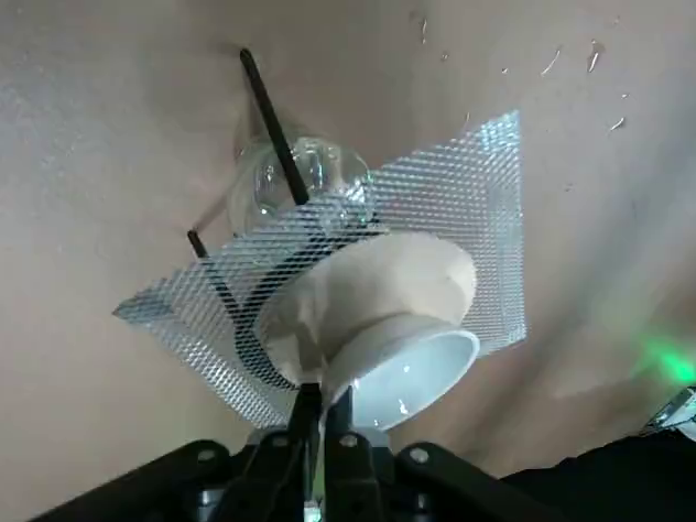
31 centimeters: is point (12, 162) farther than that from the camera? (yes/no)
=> no
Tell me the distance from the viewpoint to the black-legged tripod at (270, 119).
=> Estimated at 18 centimeters.
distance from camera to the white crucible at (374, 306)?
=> Depth: 14 centimeters.
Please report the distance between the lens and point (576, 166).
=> Estimated at 34 centimeters.
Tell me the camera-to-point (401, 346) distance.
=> The depth is 13 centimeters.
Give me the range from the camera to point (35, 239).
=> Around 23 centimeters.
